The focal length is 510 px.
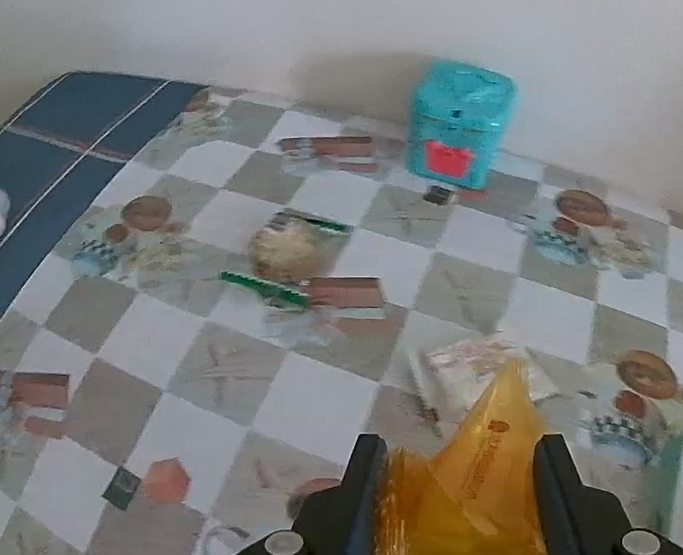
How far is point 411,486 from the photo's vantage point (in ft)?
0.371

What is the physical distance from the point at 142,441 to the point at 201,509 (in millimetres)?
60

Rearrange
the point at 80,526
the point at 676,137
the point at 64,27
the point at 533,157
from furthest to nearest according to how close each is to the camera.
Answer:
the point at 64,27
the point at 533,157
the point at 676,137
the point at 80,526

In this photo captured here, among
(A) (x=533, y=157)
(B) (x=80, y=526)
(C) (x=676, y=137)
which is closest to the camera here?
(B) (x=80, y=526)

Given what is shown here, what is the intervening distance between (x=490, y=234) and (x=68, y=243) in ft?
1.210

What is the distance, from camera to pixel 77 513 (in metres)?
0.265

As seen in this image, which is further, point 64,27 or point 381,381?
point 64,27

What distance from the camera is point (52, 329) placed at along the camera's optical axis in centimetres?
35.1

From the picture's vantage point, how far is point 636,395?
30.4cm

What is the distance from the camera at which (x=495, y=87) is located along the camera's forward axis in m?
0.388

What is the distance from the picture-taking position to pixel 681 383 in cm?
30.7

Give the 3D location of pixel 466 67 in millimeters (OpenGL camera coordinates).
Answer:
(100, 185, -406)

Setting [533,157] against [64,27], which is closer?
[533,157]

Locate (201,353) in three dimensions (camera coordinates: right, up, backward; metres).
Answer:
(-0.097, -0.049, -0.337)

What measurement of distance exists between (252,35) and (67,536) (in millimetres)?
480

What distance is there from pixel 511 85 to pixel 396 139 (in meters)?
0.128

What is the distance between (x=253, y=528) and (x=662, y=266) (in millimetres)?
386

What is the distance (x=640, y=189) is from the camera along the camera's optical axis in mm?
432

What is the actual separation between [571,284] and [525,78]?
7.65 inches

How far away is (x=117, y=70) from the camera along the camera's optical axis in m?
0.599

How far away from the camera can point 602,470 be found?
10.73 inches

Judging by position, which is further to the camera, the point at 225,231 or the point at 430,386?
the point at 225,231

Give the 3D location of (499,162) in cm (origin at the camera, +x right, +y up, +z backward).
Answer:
(14.8, 11.3, -46.3)
